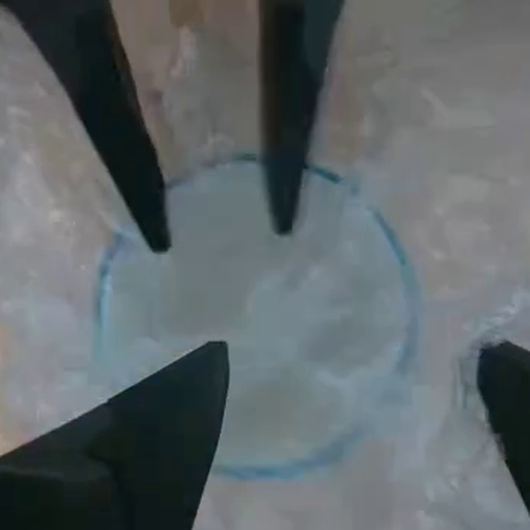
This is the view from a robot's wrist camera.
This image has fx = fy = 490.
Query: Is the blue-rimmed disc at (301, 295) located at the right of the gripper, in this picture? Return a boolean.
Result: False
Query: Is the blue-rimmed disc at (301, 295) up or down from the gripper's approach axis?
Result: down
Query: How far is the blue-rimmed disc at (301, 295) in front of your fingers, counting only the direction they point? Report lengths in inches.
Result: 4.4
